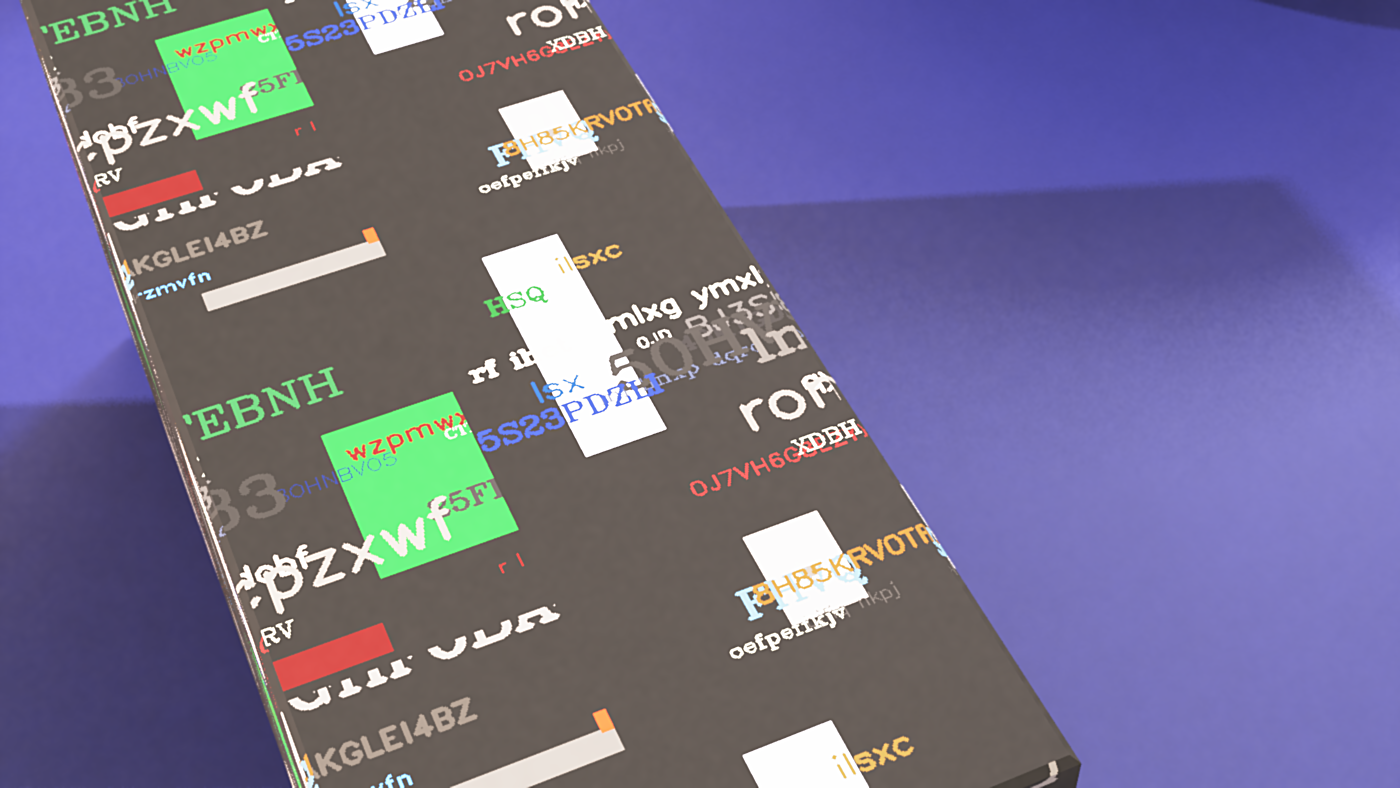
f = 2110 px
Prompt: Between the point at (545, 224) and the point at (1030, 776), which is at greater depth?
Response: The point at (545, 224).

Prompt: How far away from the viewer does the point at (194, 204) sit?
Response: 22.7 cm.

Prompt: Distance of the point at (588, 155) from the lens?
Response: 23.1 cm.

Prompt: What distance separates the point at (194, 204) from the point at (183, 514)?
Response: 9.5 cm.

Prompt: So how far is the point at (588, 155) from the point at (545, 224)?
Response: 1.1 cm.

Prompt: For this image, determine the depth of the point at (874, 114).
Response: 36.6 cm.

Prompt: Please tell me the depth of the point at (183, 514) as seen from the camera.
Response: 31.2 cm.

